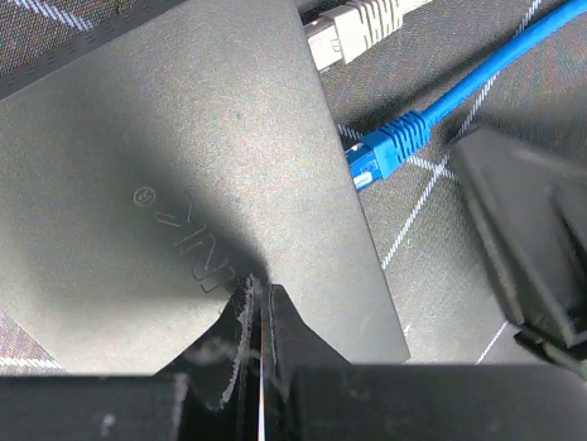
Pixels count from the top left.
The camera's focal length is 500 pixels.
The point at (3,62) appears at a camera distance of 4.7 in.
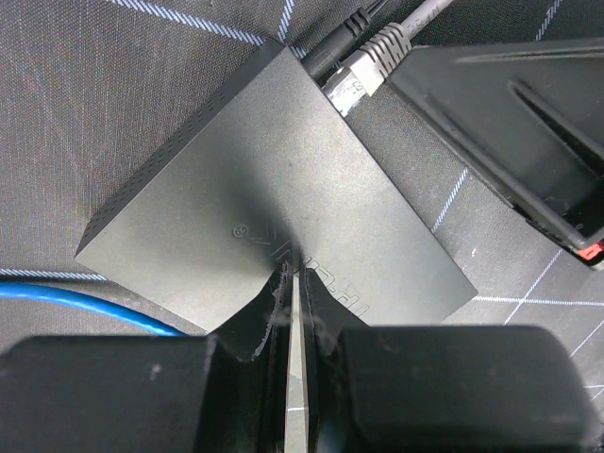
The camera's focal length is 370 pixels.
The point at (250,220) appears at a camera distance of 5.3 in.
